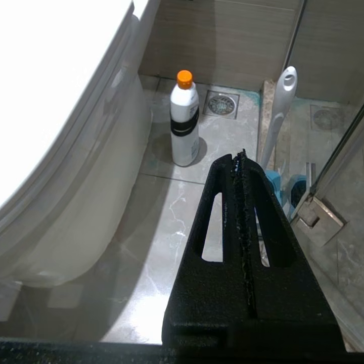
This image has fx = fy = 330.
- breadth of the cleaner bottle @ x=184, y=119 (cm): 6.2
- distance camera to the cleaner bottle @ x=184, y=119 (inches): 26.8
